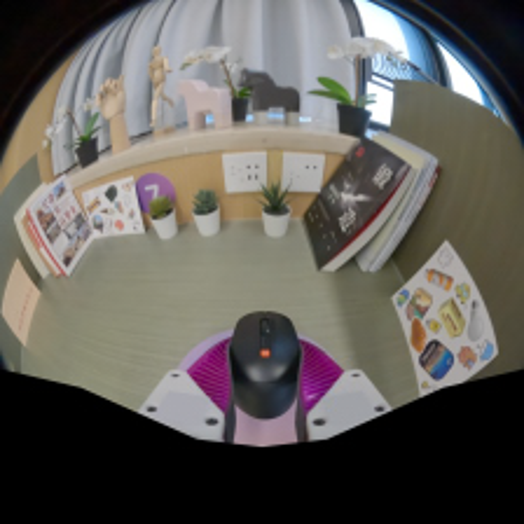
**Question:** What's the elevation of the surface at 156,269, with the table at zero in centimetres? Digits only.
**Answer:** 0.0

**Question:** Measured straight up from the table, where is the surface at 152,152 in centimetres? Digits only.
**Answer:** 19.7

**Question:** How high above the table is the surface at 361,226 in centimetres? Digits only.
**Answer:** 10.6

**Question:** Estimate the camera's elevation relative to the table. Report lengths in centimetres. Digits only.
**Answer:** 27.5

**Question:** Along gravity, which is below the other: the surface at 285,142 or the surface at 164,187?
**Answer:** surface at 164,187

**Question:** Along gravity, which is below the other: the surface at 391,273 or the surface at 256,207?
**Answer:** surface at 391,273

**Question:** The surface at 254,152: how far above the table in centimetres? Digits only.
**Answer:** 16.8

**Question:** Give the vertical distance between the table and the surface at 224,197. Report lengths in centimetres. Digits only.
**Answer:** 6.4

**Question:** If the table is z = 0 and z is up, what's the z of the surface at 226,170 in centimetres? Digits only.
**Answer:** 13.1

